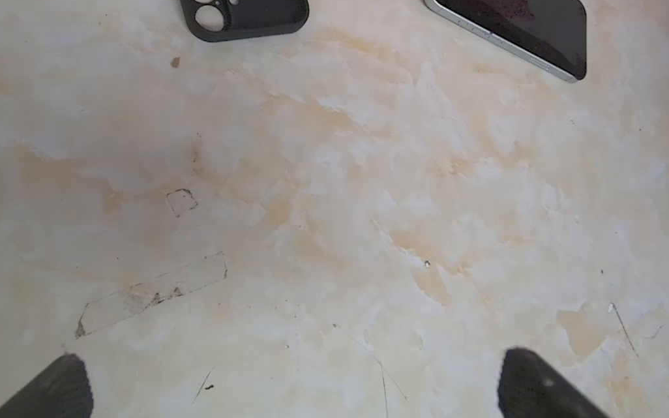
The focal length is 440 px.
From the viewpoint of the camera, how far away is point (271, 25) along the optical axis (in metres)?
0.240

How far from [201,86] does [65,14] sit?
0.246ft

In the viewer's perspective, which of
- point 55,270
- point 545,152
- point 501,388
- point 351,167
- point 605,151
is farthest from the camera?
point 605,151

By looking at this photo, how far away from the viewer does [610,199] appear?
34.0 cm

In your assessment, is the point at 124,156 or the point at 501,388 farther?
the point at 124,156

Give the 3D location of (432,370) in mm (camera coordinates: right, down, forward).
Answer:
(52, 79, 260)

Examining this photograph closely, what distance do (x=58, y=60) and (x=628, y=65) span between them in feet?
1.383

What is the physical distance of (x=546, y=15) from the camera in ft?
1.090

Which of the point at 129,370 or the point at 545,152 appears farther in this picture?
the point at 545,152

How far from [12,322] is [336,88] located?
19.2cm

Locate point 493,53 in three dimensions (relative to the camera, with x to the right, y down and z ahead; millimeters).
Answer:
(114, -106, 315)

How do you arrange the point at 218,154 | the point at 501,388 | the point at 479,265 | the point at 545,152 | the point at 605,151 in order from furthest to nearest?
1. the point at 605,151
2. the point at 545,152
3. the point at 479,265
4. the point at 218,154
5. the point at 501,388

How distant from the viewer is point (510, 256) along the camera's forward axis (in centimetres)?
29.4

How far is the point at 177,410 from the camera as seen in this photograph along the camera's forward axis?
203mm

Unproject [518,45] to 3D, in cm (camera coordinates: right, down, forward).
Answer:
(13.2, -11.2, 31.6)

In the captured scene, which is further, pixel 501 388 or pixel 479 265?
pixel 479 265

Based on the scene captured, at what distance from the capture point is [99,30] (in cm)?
20.3

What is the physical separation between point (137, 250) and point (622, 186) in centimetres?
33.7

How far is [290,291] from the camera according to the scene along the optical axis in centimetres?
23.1

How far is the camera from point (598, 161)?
341 millimetres

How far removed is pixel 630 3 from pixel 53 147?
0.464 meters

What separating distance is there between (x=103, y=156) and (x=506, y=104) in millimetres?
261

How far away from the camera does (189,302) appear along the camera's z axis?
0.687ft
